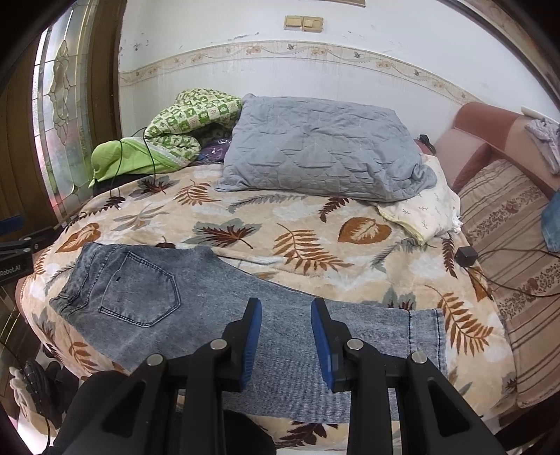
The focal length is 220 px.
distance camera to the spot at pixel column 425, row 95: 66.6 cm
camera-to-grey jeans near column 196, row 301 distance: 28.8 cm
leaf-print bedspread pixel: column 315, row 242
grey pillow in view: yes
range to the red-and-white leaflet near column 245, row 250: no red-and-white leaflet in this image
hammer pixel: not in frame
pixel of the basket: not in the image
lens-to-spot at pixel column 312, row 216 distance: 52.9 cm
